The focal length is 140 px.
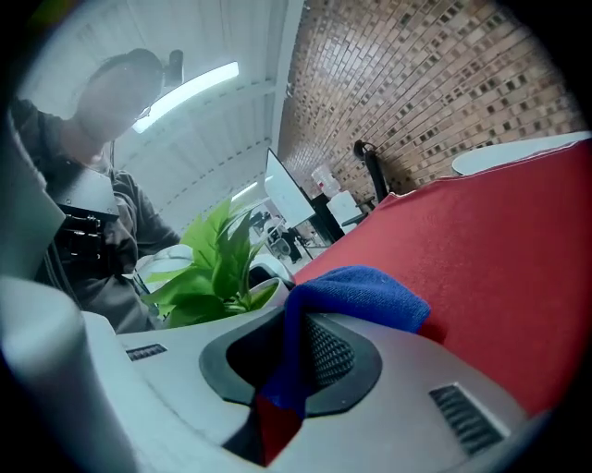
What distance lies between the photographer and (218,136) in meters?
2.12

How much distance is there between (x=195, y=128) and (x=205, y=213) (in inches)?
127.58

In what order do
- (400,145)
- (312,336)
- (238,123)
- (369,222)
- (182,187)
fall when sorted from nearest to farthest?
(312,336) < (369,222) < (400,145) < (238,123) < (182,187)

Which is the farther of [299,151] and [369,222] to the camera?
[299,151]

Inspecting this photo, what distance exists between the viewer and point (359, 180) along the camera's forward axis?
1648mm

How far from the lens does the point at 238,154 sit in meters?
2.99

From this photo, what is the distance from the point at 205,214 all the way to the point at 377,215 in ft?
17.19

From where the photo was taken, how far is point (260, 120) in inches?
93.37

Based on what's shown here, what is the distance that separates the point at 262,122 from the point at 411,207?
334.8 cm

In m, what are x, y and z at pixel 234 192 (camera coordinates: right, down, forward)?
(-1.934, -1.410, 4.202)

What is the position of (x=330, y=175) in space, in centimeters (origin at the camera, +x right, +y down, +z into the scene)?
(51.0, -85.1, 184.8)

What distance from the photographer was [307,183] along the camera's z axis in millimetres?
2902

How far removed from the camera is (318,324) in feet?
0.28

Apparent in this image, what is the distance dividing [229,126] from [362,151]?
243.7 centimetres

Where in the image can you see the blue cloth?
(356,287)

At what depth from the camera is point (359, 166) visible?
4.936 ft

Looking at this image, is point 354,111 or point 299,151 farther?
point 299,151

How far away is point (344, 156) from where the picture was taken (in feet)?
5.22

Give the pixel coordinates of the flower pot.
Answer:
[262,293]
